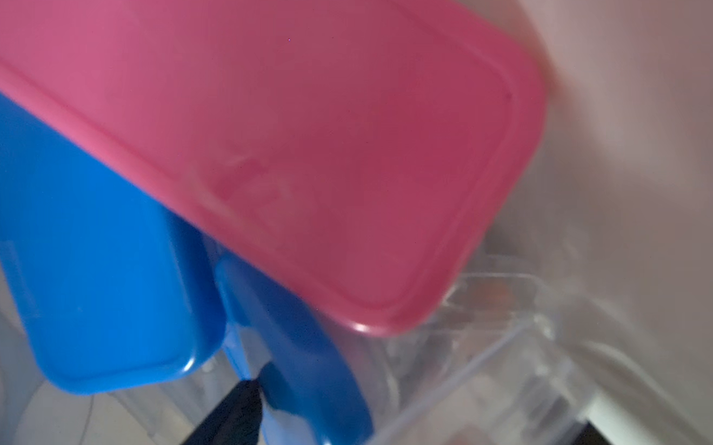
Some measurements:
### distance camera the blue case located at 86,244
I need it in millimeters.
90 mm

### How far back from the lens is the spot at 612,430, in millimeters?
88 mm

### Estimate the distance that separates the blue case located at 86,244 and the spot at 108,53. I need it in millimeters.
46 mm

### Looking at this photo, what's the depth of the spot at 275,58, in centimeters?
6.2 cm

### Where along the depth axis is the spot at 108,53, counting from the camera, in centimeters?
6.5 cm

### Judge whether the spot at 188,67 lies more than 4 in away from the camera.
no

